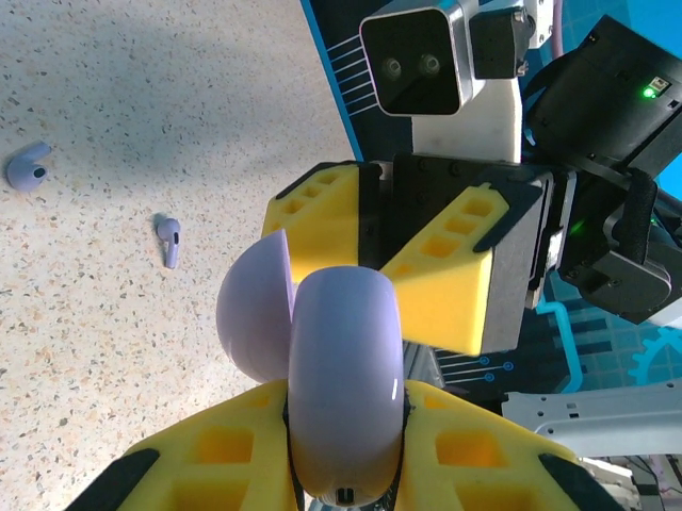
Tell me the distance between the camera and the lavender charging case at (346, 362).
2.6 in.
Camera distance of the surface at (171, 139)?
12.0 in.
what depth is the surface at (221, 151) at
14.0 in.
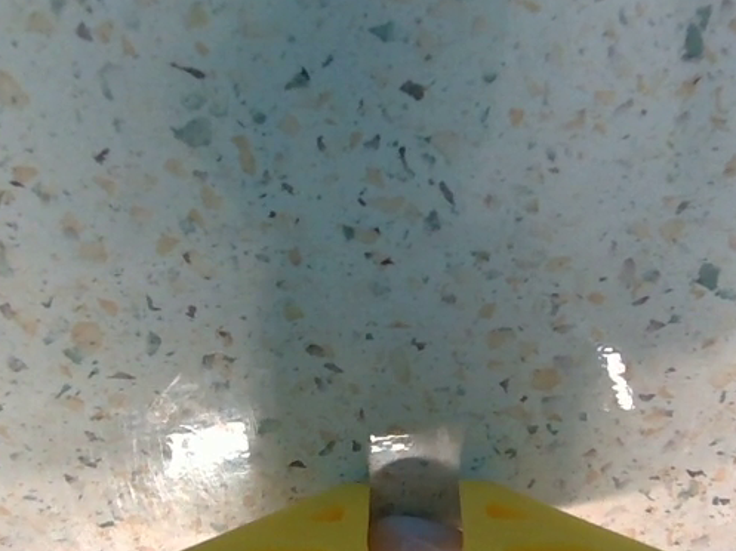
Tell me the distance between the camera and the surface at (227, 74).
2.8 in.
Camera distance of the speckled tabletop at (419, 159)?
2.9 in.
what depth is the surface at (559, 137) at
2.9 in.
